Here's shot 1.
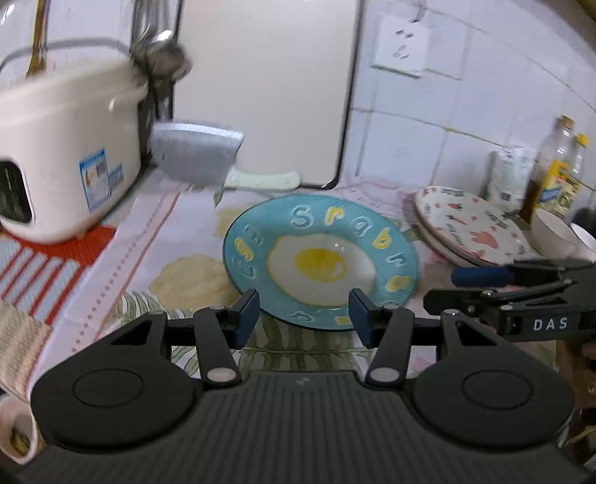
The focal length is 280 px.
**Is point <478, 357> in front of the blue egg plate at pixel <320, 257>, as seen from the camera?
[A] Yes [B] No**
A

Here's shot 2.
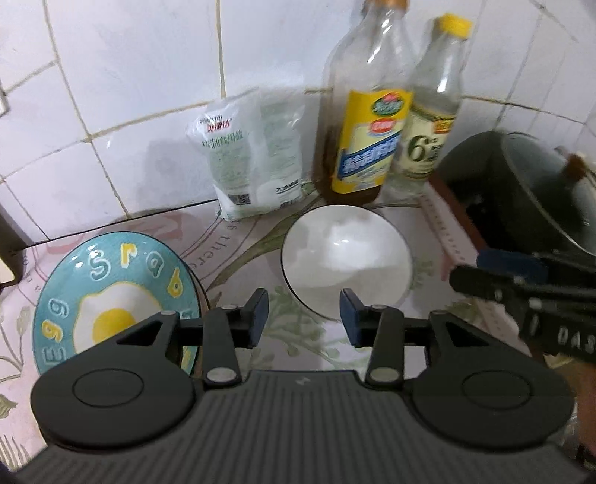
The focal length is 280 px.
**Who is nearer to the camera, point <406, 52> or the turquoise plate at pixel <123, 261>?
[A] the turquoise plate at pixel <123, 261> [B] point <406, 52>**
B

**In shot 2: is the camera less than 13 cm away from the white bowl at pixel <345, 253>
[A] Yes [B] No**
B

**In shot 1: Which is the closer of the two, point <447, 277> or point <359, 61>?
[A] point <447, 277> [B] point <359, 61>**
A

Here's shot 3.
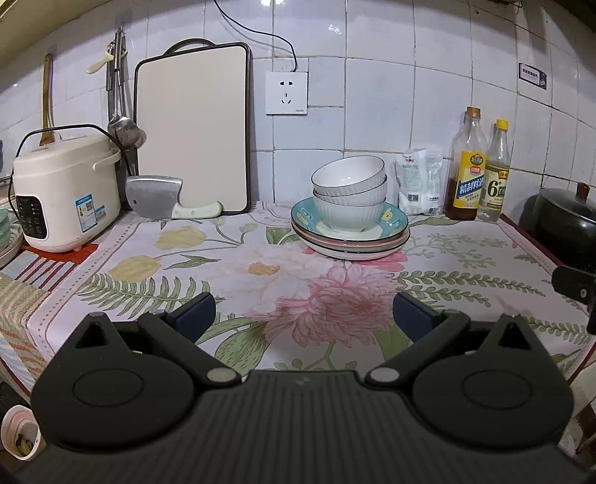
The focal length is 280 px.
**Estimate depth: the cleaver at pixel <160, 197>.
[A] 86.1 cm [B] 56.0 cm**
B

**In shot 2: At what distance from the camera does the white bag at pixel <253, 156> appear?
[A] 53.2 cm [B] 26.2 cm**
B

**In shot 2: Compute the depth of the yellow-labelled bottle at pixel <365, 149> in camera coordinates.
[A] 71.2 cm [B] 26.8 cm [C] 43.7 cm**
B

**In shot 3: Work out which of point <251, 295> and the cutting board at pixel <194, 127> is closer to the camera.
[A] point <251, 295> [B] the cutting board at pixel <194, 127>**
A

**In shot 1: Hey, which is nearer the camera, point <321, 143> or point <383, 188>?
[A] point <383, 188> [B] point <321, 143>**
B

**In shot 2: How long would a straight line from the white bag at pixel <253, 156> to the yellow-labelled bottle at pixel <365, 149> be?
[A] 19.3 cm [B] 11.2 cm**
B

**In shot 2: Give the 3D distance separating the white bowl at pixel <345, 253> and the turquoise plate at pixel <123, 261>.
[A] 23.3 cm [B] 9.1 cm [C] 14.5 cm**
A

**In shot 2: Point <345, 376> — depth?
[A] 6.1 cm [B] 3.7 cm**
A

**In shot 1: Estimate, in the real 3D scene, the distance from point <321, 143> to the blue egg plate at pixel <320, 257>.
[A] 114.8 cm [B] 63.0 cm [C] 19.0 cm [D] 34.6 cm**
C

